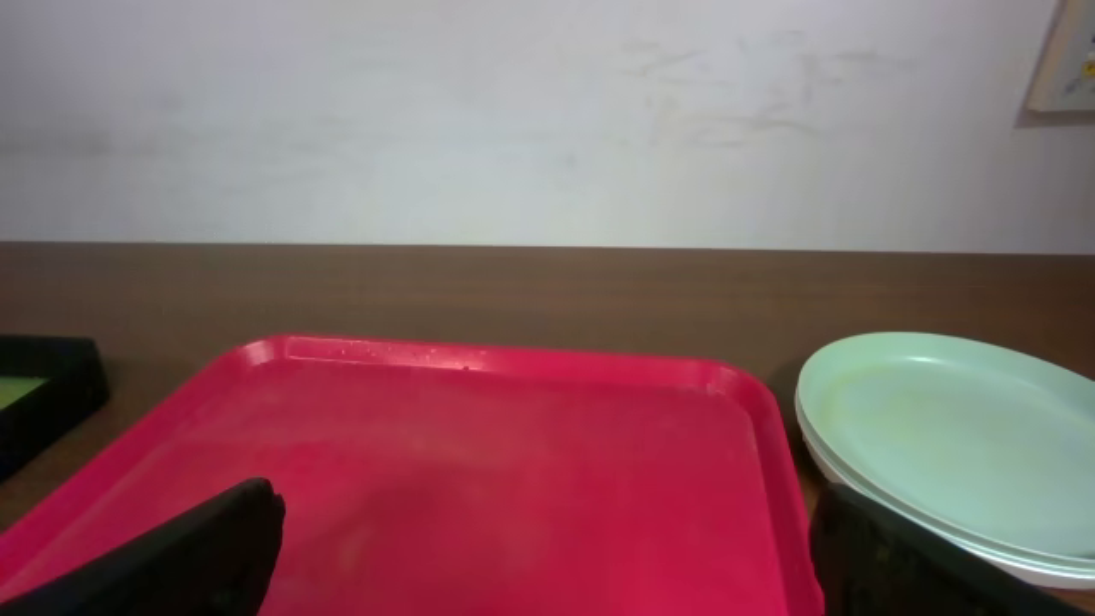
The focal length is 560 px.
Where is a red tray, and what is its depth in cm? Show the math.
Location: (515, 481)
Endpoints: (74, 475), (794, 475)
Span in pixels = 794 − 74 = 720 px
Physical span ≈ 41.4 cm
Depth = focal length × physical span ÷ span in pixels = 560 × 41.4 ÷ 720 = 32.2 cm
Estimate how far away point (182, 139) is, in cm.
64.7
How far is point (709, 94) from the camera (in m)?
0.54
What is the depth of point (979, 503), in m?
0.29
